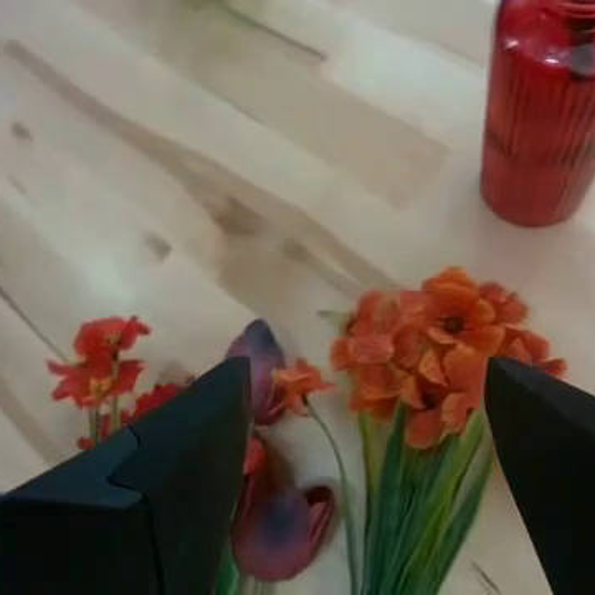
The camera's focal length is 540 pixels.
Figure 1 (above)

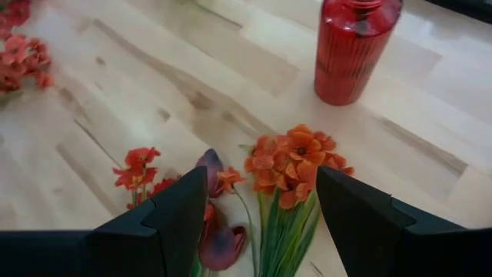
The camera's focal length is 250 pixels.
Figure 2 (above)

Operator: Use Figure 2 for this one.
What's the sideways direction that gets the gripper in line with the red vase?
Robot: right
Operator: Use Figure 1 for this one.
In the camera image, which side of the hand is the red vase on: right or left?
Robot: right
